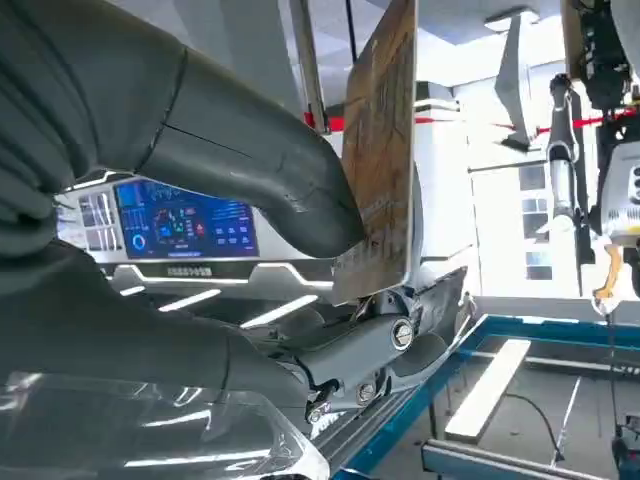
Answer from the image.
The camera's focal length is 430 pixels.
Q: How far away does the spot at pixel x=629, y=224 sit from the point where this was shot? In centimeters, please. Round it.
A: I'd say 146 cm.
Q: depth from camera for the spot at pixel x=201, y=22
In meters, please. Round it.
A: It's about 1.10 m away.
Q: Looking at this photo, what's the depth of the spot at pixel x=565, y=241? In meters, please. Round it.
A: I'd estimate 5.19 m.
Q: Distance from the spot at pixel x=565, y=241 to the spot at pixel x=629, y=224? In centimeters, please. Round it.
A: It comes to 422 cm.
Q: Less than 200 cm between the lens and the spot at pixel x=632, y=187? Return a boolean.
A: true
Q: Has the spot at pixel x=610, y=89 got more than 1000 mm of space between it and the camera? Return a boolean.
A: true
